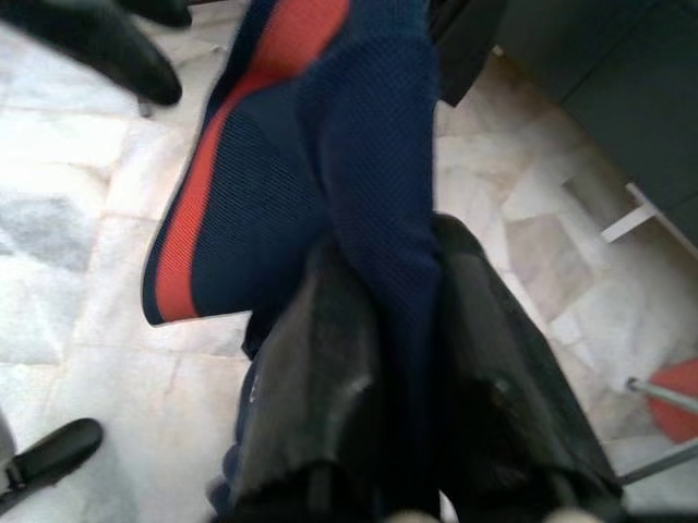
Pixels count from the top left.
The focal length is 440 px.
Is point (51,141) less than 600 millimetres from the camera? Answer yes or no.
no

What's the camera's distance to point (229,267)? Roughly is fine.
118 millimetres

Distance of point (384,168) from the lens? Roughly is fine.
60 millimetres

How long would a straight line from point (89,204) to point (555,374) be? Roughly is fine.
1043 millimetres

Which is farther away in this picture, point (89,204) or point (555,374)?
point (89,204)

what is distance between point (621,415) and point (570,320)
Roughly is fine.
240 millimetres

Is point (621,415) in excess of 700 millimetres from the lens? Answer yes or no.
yes

